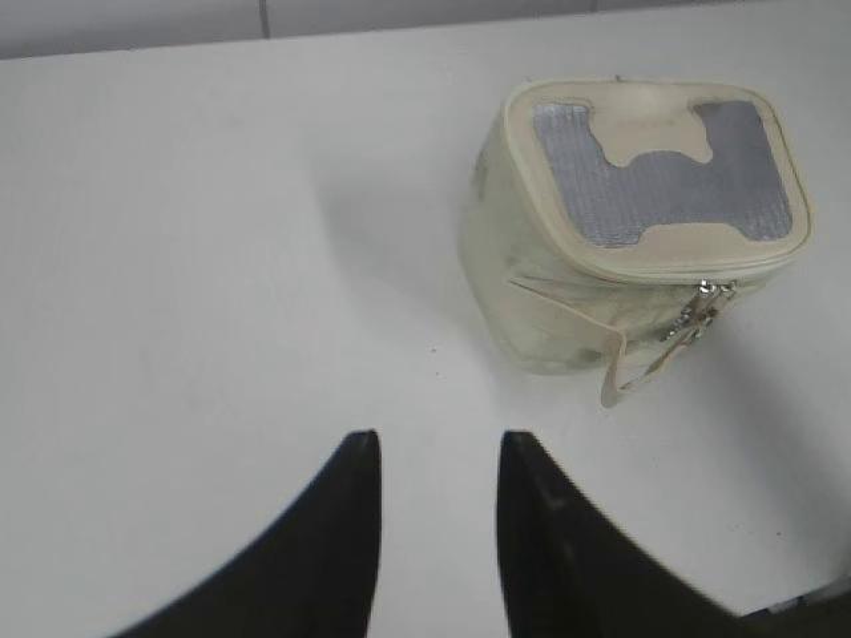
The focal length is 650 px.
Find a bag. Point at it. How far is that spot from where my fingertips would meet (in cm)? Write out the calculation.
Where the fingertips would meet: at (440, 490), depth ≈ 12.0 cm
Bag: at (532, 294), depth ≈ 40.5 cm
Forward = object depth − fingertip depth = 40.5 − 12.0 = 28.5 cm
Right of the fingertips ≈ 6.4 cm
Down from the fingertips ≈ -3.7 cm
Straight-line distance = √(forward² + right² + down²) = √(28.5² + 6.4² + (-3.7)²) = 29.4 cm
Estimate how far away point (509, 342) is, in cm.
45.7
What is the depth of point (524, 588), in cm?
9.5
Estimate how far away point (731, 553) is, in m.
0.417
